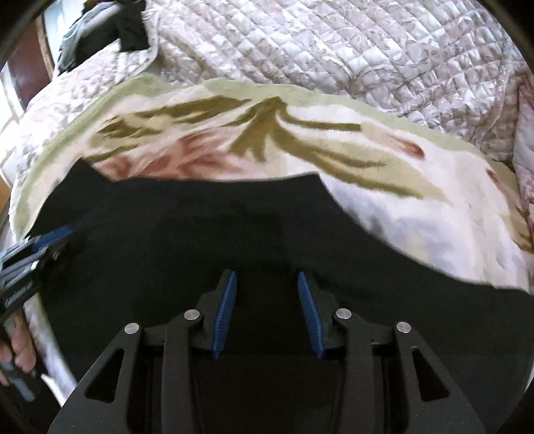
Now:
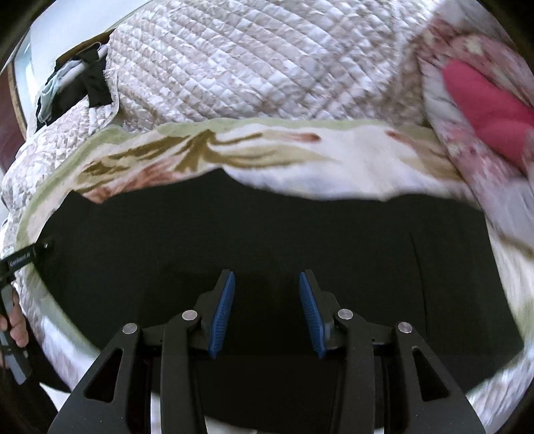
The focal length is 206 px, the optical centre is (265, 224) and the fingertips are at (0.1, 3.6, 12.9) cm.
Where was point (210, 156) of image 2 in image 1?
[282, 139]
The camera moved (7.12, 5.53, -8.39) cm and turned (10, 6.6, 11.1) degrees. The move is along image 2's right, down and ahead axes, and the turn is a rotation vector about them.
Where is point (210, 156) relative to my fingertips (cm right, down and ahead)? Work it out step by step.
Same point in image 1: (282, 139)
Lens distortion: too large to triangulate
Depth: about 32.4 cm
Right of the camera: about -9.3 cm
Down from the camera: about -11.4 cm
Offset = (right, down, depth) - fingertips = (-9.3, -11.4, 32.4) - (0.1, 3.6, 12.9) = (-9.4, -15.0, 19.5) cm
Would closing now pinch that exact spot? no
